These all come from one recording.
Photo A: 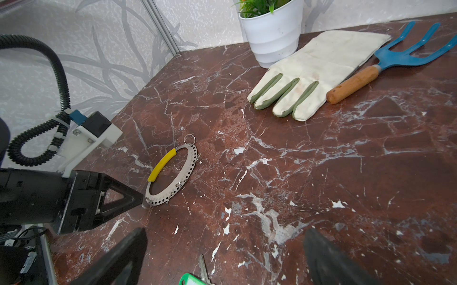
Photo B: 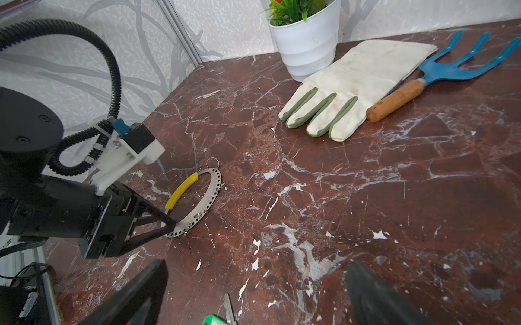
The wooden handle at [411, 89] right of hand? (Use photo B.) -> yes
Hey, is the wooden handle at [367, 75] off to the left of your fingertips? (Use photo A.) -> no
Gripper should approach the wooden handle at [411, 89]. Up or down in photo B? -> up
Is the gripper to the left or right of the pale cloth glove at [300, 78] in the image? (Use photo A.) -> left
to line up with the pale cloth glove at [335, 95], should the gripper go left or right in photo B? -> right
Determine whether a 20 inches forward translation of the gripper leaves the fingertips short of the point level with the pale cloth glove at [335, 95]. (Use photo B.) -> no
